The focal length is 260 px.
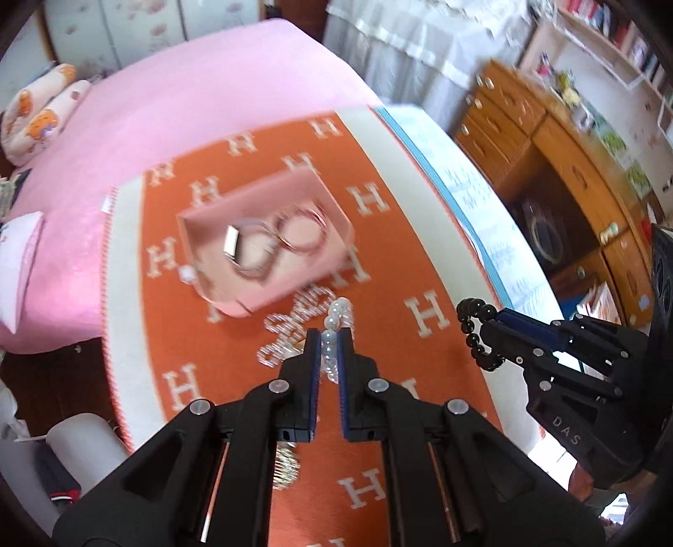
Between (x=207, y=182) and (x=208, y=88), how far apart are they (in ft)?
2.162

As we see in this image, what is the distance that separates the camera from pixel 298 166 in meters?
0.365

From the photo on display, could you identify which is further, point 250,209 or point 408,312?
point 250,209

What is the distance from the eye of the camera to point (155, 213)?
32.1cm

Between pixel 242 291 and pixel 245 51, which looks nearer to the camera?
pixel 242 291

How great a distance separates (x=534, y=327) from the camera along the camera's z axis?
0.131 meters

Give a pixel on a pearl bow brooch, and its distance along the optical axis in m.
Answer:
(290, 332), 0.267 m

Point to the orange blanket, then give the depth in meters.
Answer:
(421, 261), 0.313 meters

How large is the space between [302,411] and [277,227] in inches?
10.79

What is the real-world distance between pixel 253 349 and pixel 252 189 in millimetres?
185

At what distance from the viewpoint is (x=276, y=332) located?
266mm

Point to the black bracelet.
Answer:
(472,320)

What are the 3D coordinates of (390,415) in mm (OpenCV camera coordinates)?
(16, 40, 59)

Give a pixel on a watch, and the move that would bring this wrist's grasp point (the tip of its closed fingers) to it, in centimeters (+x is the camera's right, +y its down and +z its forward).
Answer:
[231, 243], offset (-11.4, -5.9, 15.1)

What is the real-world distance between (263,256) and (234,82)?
79.4 cm

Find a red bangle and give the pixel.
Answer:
(300, 231)

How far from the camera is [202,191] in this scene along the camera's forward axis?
0.339 metres

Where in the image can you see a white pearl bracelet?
(338, 311)

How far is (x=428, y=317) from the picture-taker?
284 millimetres

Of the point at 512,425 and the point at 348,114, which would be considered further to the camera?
the point at 348,114

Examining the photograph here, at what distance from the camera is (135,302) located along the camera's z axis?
0.868ft

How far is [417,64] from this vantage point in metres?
0.962

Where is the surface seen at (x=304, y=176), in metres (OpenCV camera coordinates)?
(-0.032, -0.110, 0.311)
